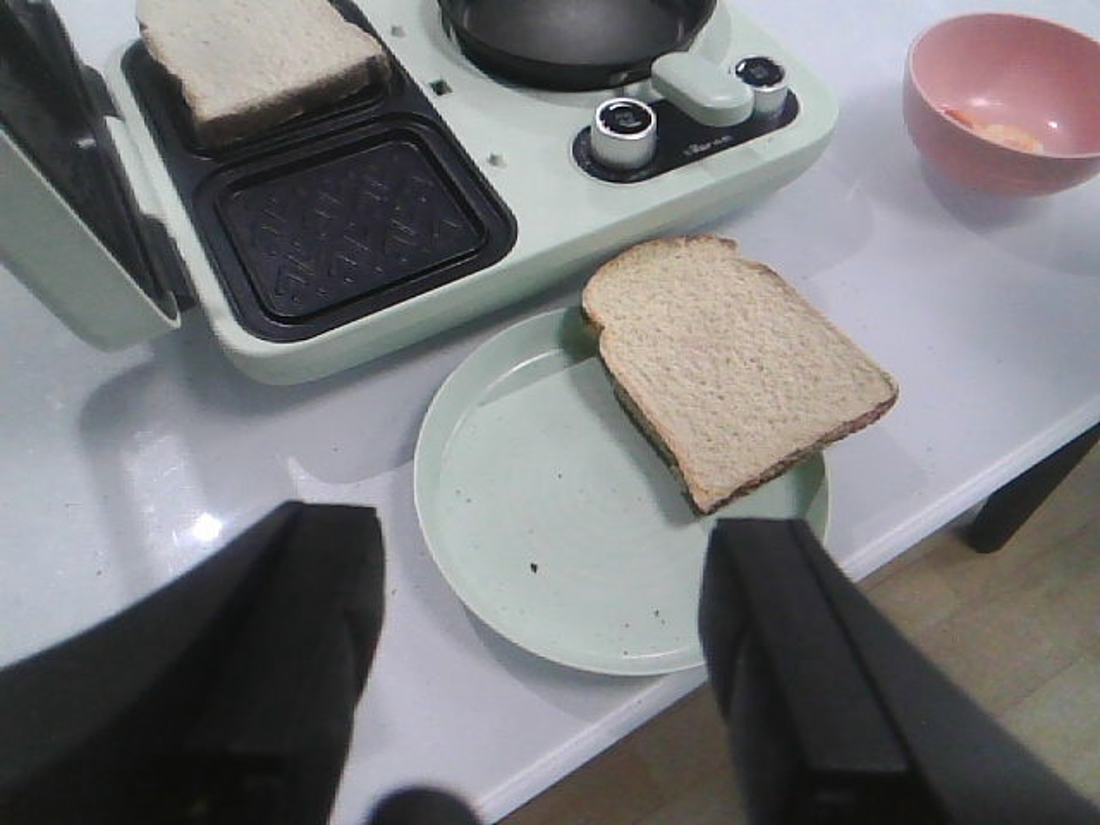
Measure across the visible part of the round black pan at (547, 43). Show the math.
Actual span ≈ 12.8 cm
Edge pixels: (459, 45), (688, 45)
Span in the image = 688 - 459 = 229 px
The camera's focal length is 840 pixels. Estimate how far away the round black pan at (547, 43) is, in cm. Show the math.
Depth = focal length · actual span / span in the image = 840 · 12.8 / 229 = 47.0 cm
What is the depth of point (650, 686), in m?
0.342
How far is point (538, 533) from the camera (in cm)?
37.6
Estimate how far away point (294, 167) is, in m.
0.434
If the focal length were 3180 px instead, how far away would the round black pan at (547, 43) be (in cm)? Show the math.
Depth = focal length · actual span / span in the image = 3180 · 12.8 / 229 = 177.7 cm
